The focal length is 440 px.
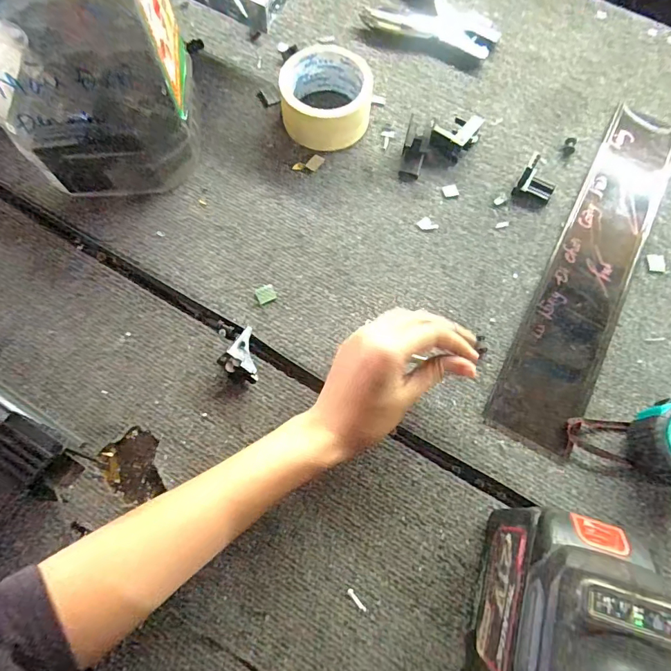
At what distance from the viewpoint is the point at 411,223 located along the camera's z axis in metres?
0.446

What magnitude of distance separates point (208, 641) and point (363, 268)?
1.072ft

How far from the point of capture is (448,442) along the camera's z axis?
0.367 meters

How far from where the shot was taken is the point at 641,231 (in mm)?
450

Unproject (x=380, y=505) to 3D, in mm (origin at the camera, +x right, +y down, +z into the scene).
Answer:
(36, 135, 353)

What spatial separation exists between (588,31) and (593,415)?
499mm

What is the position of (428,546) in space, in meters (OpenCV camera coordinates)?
(0.072, 0.164, 0.343)

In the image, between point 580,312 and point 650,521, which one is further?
point 580,312

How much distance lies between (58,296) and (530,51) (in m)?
0.604

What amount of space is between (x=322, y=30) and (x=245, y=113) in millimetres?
167

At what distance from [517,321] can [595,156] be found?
229 mm

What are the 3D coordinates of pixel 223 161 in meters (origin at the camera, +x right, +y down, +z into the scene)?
(-0.117, -0.182, 0.462)

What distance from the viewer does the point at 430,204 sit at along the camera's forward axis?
1.492ft

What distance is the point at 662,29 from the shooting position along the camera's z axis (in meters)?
0.578

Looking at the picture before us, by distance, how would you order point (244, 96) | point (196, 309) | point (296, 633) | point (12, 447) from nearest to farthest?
point (12, 447)
point (296, 633)
point (196, 309)
point (244, 96)

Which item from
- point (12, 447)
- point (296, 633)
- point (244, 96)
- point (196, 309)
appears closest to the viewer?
point (12, 447)

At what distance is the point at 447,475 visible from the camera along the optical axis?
362 mm

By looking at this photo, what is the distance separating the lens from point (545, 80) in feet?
1.738

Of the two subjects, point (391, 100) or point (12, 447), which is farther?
point (391, 100)

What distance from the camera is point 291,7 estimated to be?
555mm

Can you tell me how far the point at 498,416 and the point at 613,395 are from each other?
107 mm

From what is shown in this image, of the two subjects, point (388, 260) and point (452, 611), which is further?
point (388, 260)

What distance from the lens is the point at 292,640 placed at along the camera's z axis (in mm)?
322
